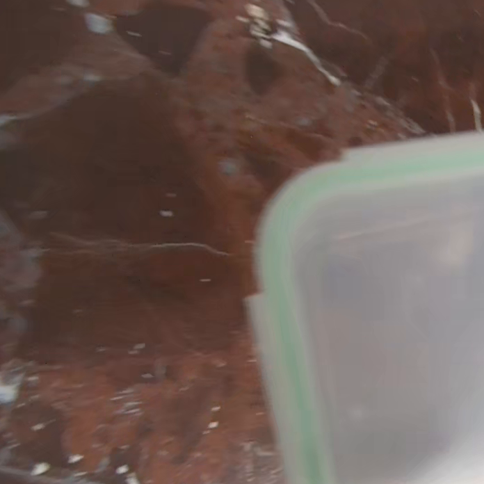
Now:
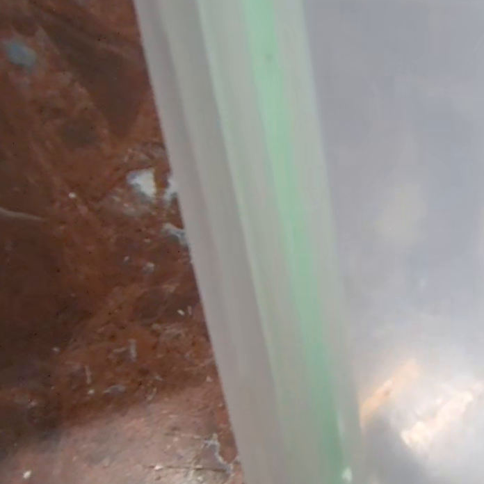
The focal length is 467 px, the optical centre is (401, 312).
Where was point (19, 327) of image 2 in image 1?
[218, 317]
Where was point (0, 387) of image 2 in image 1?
[206, 352]
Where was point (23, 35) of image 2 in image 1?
[231, 158]
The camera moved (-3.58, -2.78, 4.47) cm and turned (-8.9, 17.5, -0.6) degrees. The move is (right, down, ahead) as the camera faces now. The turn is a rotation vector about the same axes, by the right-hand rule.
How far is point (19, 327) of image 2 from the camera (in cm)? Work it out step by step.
Match in image 1: (218, 317)
Lens distortion: small
Without the rotation = (218, 317) rotated by (8.9, -17.5, 0.6) degrees = (21, 234)
Disparity in y = 234 - 327 = -93 px
Pixels from centre = 234 - 312 = -78 px
Depth = (focal length × move down - pixels from centre × move ahead) / disparity = (467 × (-2.78) - (-78) × 4.47) / (-93) = (-1298.26 - (-348.66)) / (-93) = -949.6 / (-93) = 10.2 cm
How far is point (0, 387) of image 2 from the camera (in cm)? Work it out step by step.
Match in image 1: (206, 352)
Lens distortion: small
Without the rotation = (206, 352) rotated by (8.9, -17.5, 0.6) degrees = (7, 276)
Disparity in y = 276 - 387 = -111 px
Pixels from centre = 276 - 312 = -36 px
Depth = (focal length × move down - pixels from centre × move ahead) / disparity = (467 × (-2.78) - (-36) × 4.47) / (-111) = (-1298.26 - (-160.92)) / (-111) = -1137.34 / (-111) = 10.2 cm
